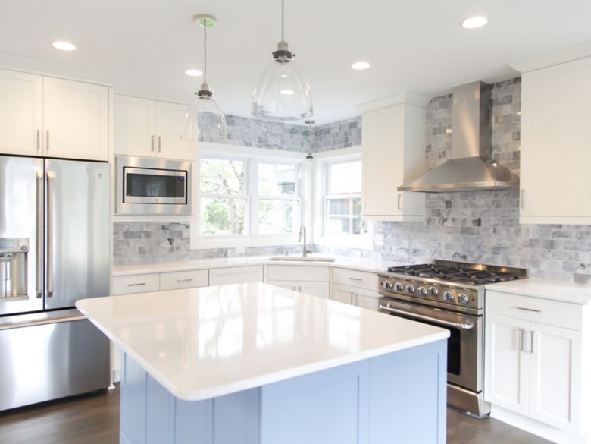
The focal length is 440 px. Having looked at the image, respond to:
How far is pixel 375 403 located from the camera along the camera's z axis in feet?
5.59

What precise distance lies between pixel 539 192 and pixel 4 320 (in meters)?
3.85

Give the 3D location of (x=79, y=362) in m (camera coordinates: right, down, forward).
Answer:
(-1.65, 1.07, 3.31)

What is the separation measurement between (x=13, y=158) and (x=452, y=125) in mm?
3436

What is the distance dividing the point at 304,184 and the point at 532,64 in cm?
293

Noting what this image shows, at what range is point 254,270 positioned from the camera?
431 centimetres

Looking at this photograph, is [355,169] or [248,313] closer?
[248,313]

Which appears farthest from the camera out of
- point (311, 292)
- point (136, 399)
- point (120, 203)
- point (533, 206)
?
point (311, 292)

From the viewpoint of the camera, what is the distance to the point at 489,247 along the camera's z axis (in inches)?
145

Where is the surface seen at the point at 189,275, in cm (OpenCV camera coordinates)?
(-95, 47, 388)

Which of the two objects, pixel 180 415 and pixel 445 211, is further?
pixel 445 211

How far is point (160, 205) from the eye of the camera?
389 centimetres

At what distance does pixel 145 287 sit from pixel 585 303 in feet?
10.4

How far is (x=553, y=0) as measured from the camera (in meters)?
2.22

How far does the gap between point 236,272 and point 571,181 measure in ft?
9.17

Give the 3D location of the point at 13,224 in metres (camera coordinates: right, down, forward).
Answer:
(-1.97, 0.02, 3.01)

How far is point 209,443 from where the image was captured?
5.36ft

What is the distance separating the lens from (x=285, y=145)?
17.4 ft

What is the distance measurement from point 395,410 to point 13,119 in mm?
3126

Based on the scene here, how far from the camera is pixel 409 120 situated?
4044 millimetres

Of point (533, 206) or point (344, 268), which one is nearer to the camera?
point (533, 206)

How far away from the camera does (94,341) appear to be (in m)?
3.38

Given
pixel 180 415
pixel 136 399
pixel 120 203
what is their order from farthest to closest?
1. pixel 120 203
2. pixel 136 399
3. pixel 180 415
